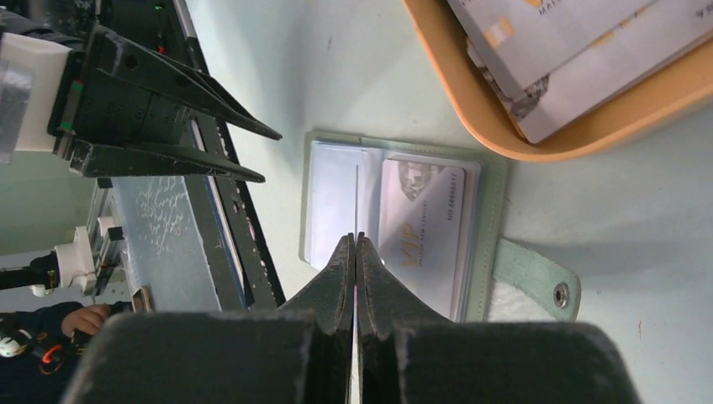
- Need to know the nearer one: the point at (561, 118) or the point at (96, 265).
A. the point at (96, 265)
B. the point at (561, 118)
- B
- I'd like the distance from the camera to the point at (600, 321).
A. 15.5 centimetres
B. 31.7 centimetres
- A
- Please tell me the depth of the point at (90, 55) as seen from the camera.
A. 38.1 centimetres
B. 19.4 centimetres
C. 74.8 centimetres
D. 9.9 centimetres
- B
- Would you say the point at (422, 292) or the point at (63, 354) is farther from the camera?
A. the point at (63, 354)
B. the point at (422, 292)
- A
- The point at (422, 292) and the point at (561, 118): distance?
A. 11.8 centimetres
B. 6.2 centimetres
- A
